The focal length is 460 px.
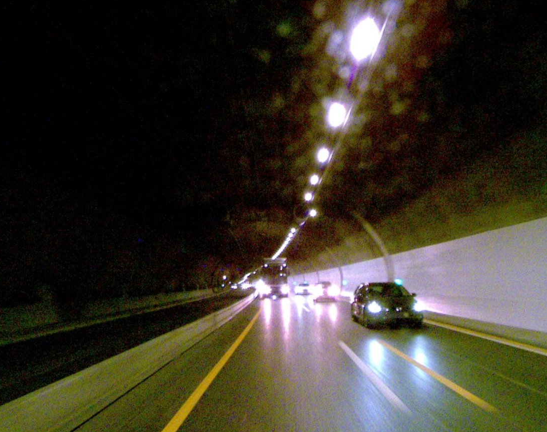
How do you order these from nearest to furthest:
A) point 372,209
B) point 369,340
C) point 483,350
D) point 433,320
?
point 483,350 < point 369,340 < point 433,320 < point 372,209

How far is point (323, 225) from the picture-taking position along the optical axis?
3962cm

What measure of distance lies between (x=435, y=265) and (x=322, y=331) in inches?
327

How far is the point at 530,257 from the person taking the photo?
12.6 metres

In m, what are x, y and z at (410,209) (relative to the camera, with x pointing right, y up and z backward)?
(6.09, 0.21, -20.25)

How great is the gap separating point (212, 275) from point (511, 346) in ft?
216

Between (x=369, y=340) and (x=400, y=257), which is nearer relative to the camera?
(x=369, y=340)

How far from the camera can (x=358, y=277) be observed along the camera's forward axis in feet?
131

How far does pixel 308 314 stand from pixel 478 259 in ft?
28.4

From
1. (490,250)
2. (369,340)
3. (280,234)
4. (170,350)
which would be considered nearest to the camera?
(170,350)

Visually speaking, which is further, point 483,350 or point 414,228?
point 414,228

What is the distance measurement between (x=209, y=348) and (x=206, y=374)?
3507mm

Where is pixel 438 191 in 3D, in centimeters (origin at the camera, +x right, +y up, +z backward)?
(598, 83, -1656)

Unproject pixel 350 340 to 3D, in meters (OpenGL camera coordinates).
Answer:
(2.13, -3.39, -12.06)

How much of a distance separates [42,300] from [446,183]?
16.1 m

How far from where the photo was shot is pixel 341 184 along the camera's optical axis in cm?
2526

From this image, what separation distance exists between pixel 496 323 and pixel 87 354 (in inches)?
477

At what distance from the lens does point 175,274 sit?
43049 millimetres

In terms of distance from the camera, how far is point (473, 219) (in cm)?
1542

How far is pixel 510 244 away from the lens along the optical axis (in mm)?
13570

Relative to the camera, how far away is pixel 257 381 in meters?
7.32

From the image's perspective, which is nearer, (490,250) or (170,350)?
(170,350)

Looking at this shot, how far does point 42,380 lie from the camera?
8.13 m
